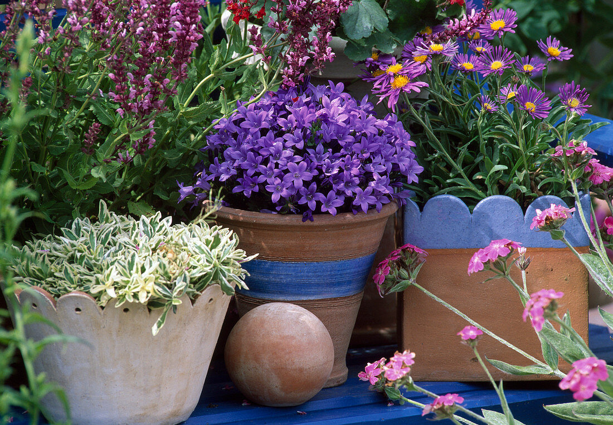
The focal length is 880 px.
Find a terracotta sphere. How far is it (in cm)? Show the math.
Location: (279, 355)
Endpoints: (225, 354), (332, 355)
Apparent size = √((332 − 225)² + (355 − 354)²) = 107 px
True size ≈ 10.6 cm
Distance = focal length × true size / apparent size = 880 × 10.6 / 107 = 87.2 cm
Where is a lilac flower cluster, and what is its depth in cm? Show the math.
Location: (308, 155)
Endpoints: (179, 185), (413, 154)
Apparent size = √((413 − 179)² + (185 − 154)²) = 236 px
True size ≈ 24.0 cm
Distance = focal length × true size / apparent size = 880 × 24.0 / 236 = 89.5 cm
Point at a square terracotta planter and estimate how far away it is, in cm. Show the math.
Location: (481, 296)
Endpoints: (411, 374), (586, 197)
Apparent size = √((586 − 411)² + (374 − 197)²) = 249 px
True size ≈ 26.3 cm
Distance = focal length × true size / apparent size = 880 × 26.3 / 249 = 92.9 cm
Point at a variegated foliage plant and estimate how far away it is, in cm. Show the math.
Location: (134, 259)
Endpoints: (14, 262), (251, 258)
Apparent size = √((251 − 14)² + (262 − 258)²) = 237 px
True size ≈ 21.8 cm
Distance = focal length × true size / apparent size = 880 × 21.8 / 237 = 80.9 cm
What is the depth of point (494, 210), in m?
0.92
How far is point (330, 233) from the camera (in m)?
0.89
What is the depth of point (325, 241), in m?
0.89
